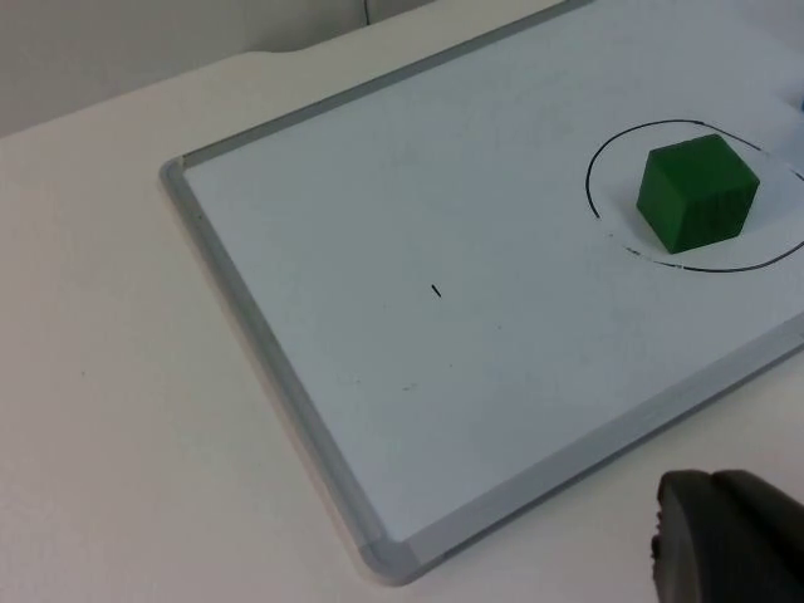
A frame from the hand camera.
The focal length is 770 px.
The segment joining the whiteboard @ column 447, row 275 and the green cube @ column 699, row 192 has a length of 164 mm.
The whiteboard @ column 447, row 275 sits 519 mm from the camera.
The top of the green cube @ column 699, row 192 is 56 mm above the table.
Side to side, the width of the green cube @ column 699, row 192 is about 75 mm.
